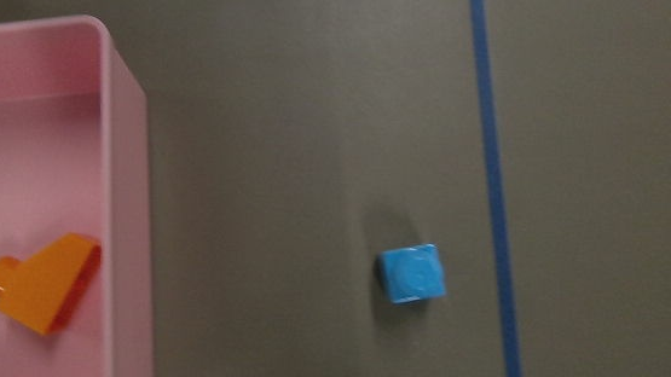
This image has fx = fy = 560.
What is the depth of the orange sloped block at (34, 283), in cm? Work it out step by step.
True span ≈ 5.9 cm
Endpoints: (14, 319), (62, 235)
Span in pixels = √((62 - 14)² + (319 - 235)²) = 97 px
Distance from the camera = focal length · true span / span in pixels = 560 · 5.9 / 97 = 34.1 cm
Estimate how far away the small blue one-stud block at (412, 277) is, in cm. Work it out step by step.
True span ≈ 3.0 cm
Endpoints: (406, 248), (417, 301)
Span in pixels = √((417 - 406)² + (301 - 248)²) = 54 px
Distance from the camera = focal length · true span / span in pixels = 560 · 3.0 / 54 = 31.1 cm
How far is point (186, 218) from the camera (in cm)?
38.7
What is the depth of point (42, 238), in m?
0.389
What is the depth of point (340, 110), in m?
0.394
